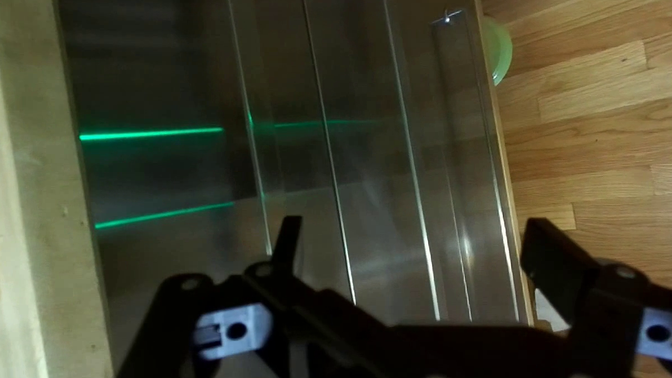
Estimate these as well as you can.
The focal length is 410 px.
Comparing the surface at column 622, row 221 with the surface at column 516, row 327, the nearer to the camera is the surface at column 516, row 327.
Of the surface at column 582, row 123 and the surface at column 602, row 349, the more remote from the camera is the surface at column 582, row 123.
As for the surface at column 364, row 101 and the surface at column 302, row 196, the farther away is the surface at column 364, row 101.
In camera coordinates, the surface at column 381, row 306 has a depth of 366 mm.
